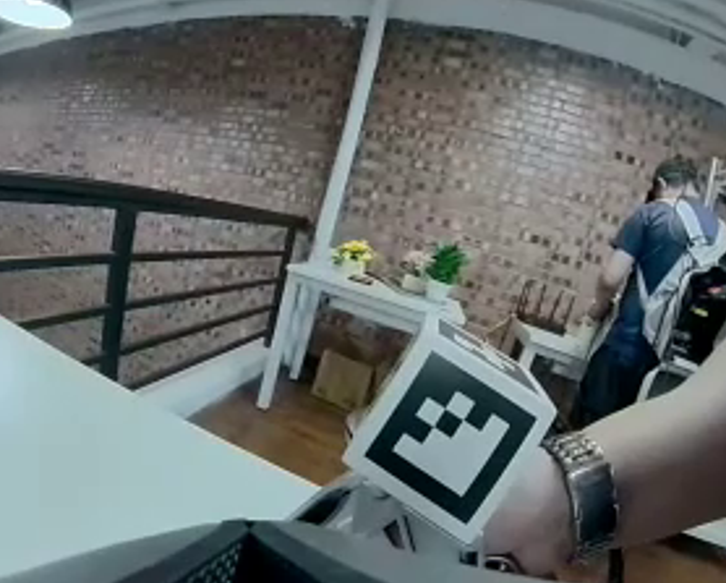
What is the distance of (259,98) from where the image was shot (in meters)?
2.670

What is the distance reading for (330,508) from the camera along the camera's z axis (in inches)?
7.98

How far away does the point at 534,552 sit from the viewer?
0.177 meters

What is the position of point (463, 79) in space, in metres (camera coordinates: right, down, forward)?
(0.662, -1.297, 2.402)

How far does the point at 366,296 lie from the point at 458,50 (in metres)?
1.752

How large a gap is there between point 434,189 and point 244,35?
1.814 metres

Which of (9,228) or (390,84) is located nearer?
(390,84)

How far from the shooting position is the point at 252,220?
1.983 metres

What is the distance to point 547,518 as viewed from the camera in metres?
0.178

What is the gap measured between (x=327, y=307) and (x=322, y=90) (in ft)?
4.835

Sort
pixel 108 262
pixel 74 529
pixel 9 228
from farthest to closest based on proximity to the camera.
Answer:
pixel 9 228 → pixel 108 262 → pixel 74 529

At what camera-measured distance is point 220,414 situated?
179.0 cm

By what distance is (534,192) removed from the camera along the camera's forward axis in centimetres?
238.5

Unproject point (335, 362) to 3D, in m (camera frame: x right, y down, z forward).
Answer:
(-0.150, 0.408, 2.284)

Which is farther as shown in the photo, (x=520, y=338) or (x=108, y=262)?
(x=520, y=338)

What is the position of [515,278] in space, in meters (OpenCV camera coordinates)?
(0.925, -0.086, 2.450)

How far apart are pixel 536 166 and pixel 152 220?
280.6 centimetres

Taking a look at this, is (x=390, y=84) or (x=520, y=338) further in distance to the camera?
(x=390, y=84)

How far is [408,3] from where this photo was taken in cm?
237.7

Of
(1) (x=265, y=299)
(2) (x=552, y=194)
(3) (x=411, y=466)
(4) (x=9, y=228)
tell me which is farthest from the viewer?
(4) (x=9, y=228)

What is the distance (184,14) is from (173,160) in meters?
1.261

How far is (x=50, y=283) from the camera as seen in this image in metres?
3.325

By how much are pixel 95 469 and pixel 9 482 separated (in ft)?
0.250
